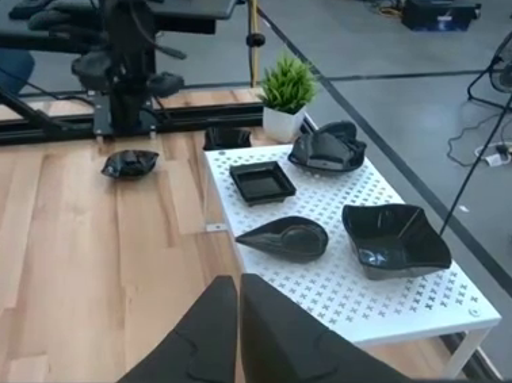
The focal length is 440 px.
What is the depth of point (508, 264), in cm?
185.0
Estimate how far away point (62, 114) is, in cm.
93.6
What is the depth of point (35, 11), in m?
1.194
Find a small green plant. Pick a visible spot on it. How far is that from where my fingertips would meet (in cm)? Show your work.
Where the fingertips would meet: at (239, 292), depth: about 10.9 cm
Small green plant: at (289, 80), depth: about 81.1 cm
Ahead = object depth - fingertip depth = 81.1 - 10.9 = 70.2 cm
Right of the fingertips: about 16.0 cm
Down from the fingertips: about -27.3 cm
Distance = sqrt(ahead^2 + right^2 + down^2) = sqrt(70.2^2 + 16.0^2 + (-27.3)^2) = 77.0 cm
